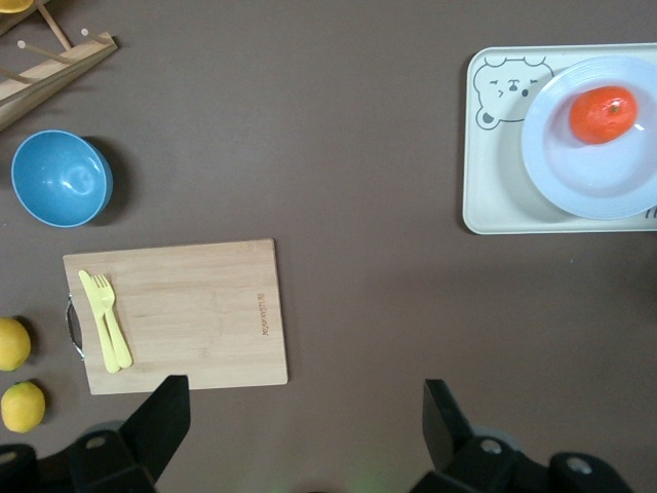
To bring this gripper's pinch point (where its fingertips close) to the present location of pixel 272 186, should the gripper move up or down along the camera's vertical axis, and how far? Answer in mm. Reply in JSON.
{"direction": "up", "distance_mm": 159}

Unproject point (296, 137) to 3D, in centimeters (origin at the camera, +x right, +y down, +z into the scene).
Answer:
(-5.2, -16.8, 58.7)

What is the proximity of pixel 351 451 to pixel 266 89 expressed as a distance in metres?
0.601

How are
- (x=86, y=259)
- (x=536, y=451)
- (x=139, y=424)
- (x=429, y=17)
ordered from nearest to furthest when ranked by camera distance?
(x=139, y=424) → (x=429, y=17) → (x=86, y=259) → (x=536, y=451)

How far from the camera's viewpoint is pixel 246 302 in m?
0.623

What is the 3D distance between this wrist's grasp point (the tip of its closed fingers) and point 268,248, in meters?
0.456

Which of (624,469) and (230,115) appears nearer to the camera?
(230,115)

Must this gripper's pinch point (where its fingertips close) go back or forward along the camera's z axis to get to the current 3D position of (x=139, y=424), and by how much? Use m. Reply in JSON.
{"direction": "back", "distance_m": 0.049}

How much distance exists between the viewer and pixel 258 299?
621 mm

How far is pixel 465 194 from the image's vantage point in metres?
0.597

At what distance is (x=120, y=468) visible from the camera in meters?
0.091

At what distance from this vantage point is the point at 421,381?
65.5 cm

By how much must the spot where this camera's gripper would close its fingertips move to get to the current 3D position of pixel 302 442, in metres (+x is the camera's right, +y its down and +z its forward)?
(-0.040, 0.265, 0.513)

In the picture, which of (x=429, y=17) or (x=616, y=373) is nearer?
(x=429, y=17)

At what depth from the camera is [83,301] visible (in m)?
0.627

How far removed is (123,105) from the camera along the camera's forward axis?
0.581 meters

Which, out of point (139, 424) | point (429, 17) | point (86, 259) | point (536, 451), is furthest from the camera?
point (536, 451)

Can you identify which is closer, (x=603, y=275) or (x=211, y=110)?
(x=211, y=110)

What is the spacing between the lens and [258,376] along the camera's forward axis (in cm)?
64.5

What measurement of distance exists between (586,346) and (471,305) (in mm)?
203

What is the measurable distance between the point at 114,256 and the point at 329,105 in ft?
1.317

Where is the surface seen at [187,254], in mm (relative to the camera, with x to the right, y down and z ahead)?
(-222, 5, 611)

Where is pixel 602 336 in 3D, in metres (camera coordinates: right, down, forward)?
(0.436, 0.138, 0.636)

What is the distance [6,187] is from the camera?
60.5 centimetres

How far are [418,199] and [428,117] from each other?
120mm

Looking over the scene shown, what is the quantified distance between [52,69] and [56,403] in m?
0.530

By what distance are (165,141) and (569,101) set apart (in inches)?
23.36
